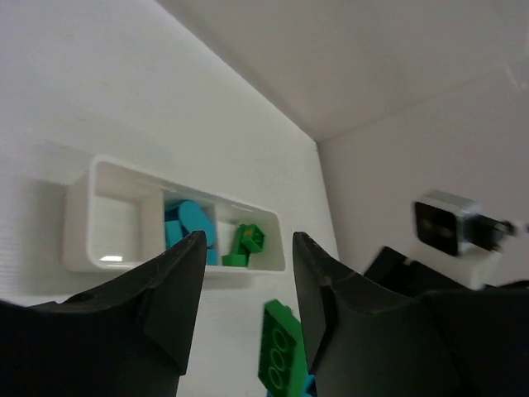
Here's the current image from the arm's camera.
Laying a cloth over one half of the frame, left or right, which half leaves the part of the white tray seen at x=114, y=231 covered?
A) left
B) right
A

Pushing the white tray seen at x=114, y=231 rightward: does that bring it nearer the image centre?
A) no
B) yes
B

